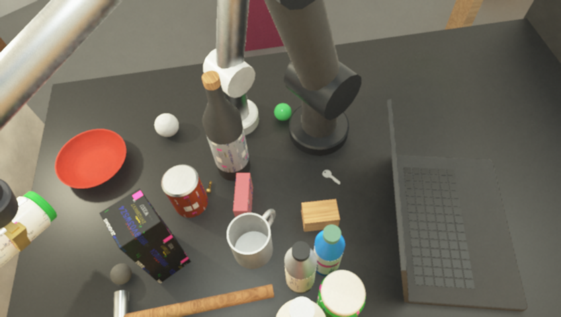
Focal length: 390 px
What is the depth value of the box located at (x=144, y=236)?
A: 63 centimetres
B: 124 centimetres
A
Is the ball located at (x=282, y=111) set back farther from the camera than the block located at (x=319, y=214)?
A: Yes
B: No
A
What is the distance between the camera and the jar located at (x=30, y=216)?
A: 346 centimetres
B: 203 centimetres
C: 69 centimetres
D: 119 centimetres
C
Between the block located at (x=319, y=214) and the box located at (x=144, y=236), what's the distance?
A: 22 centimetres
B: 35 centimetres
B
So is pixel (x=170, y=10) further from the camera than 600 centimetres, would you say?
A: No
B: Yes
A
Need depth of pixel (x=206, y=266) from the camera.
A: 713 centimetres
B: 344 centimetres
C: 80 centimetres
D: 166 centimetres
C
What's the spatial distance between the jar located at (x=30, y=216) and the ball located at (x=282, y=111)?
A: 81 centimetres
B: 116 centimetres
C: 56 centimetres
C
